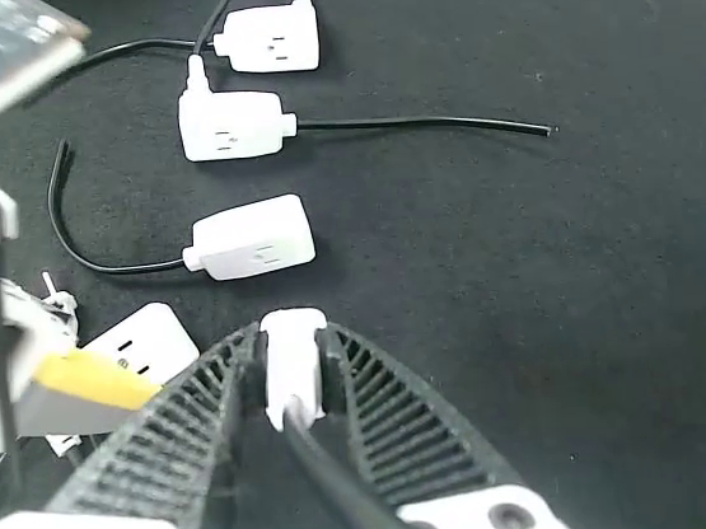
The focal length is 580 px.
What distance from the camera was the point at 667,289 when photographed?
0.804ft

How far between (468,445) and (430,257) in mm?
169

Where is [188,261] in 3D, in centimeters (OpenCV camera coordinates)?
(-7.0, -0.1, 24.5)

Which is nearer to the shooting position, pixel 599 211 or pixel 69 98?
pixel 599 211

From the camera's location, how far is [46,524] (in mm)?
74

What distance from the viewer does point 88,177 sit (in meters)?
0.282

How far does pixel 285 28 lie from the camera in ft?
0.945

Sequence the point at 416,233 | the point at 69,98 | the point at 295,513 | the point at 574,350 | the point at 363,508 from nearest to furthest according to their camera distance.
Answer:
1. the point at 363,508
2. the point at 295,513
3. the point at 574,350
4. the point at 416,233
5. the point at 69,98

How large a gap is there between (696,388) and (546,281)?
0.219 feet

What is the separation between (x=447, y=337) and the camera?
0.788 ft

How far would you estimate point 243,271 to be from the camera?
250mm

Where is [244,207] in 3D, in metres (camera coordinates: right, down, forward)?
(-0.046, -0.024, 0.244)

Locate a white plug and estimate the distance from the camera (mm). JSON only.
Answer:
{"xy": [294, 366], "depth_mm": 121}

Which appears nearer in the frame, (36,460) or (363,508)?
(363,508)

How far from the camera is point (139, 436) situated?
0.301 feet

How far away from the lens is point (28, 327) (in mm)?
160

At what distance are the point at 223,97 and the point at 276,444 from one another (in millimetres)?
158

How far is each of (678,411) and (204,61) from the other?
0.906ft
